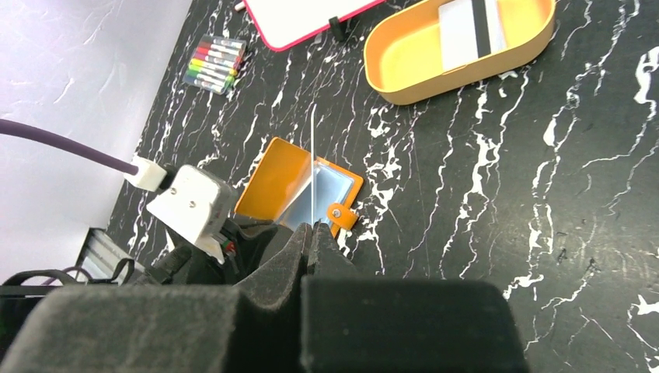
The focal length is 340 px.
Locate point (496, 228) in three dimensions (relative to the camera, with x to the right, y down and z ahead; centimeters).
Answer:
(15.9, 3.6, 32.0)

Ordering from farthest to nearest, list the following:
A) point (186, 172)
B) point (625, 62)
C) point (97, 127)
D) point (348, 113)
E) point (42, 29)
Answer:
point (97, 127) > point (42, 29) > point (348, 113) > point (625, 62) > point (186, 172)

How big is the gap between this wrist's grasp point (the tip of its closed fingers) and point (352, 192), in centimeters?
26.1

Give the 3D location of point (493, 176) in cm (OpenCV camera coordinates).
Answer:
(16.2, -1.4, 33.2)

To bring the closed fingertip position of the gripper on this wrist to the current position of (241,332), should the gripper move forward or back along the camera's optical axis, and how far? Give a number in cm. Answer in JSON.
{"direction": "back", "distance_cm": 11.0}

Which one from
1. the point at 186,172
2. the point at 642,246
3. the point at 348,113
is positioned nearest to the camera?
the point at 186,172

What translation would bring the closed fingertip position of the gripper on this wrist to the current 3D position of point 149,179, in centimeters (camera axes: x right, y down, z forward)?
(-11.7, -2.5, 8.3)

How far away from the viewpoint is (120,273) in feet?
2.11

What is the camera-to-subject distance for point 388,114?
41.5 cm

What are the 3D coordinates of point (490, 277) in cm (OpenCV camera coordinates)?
(15.0, 8.2, 31.3)

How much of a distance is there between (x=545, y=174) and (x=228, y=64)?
0.53 meters

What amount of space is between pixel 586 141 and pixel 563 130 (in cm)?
2.0

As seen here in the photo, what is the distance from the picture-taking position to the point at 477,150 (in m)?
0.35

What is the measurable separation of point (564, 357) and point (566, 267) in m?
0.07

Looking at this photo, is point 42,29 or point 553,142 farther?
point 42,29

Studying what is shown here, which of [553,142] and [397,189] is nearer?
[553,142]

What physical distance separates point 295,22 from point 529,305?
45.3 cm

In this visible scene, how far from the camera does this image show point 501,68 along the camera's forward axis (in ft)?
1.12

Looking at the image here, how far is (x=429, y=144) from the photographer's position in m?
0.38

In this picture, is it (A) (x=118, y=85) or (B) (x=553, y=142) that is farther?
(A) (x=118, y=85)

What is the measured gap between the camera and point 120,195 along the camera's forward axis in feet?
2.39

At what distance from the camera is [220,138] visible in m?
0.58

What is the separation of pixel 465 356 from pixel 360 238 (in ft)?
1.21

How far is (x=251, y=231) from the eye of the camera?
343mm

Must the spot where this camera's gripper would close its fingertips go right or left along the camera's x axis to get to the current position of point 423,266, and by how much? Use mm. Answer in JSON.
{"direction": "right", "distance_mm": 104}

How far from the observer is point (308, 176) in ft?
1.45

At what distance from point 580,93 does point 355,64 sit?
26.3cm
